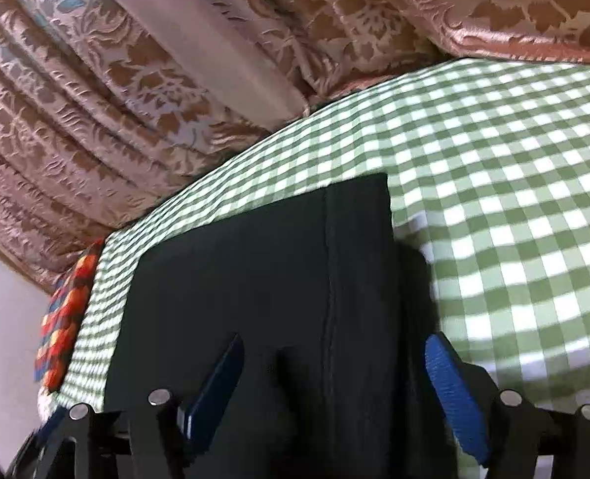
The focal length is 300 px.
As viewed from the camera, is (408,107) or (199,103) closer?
(408,107)

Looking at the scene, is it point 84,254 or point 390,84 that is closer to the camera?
point 390,84

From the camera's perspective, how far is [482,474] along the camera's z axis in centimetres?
9.1

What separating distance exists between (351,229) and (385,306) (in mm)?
49

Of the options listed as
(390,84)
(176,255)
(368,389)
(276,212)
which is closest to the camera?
(368,389)

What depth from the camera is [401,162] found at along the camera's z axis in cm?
25.6

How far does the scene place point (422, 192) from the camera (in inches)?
8.70

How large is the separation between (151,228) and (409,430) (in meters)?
0.579

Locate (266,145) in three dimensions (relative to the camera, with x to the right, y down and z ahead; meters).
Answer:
(-0.045, -0.139, 0.434)

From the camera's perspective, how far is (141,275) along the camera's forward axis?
0.875 ft

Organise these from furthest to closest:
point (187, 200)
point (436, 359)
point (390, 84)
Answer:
1. point (187, 200)
2. point (390, 84)
3. point (436, 359)

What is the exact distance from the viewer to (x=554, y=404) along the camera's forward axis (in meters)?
0.090

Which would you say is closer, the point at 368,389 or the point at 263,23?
the point at 368,389

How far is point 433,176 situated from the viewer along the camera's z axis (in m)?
0.224

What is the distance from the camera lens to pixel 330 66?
0.380m

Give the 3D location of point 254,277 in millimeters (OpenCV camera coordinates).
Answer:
(-25, 24, 187)

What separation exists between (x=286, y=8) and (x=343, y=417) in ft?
1.374

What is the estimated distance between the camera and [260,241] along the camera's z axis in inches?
7.88

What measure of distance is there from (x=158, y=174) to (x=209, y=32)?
0.305m

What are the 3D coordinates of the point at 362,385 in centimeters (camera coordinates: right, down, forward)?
(2.9, 6.4, 12.1)

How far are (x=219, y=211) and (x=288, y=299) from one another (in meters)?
0.261

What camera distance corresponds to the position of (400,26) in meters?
0.298

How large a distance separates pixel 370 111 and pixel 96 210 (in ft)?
2.093
